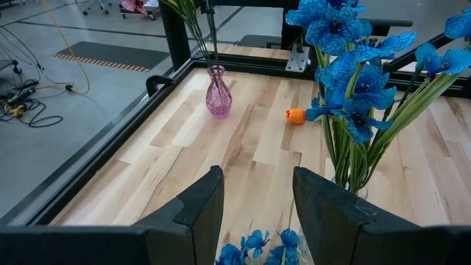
Prompt: If this photo were mirrored left-to-right, would the vase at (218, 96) then appear to the left of the orange bud?
Response: No

Prompt: Seen from the camera, which direction should I sweep my arm to get from the vase over to the orange bud: right or left?
Response: Right

